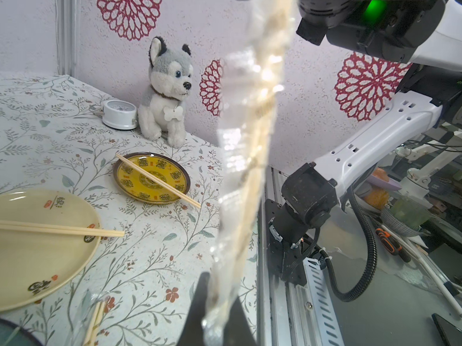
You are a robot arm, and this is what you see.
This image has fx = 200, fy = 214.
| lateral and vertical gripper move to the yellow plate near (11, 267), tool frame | 22 centimetres left; 9 centimetres down |
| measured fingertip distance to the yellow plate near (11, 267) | 25 centimetres |
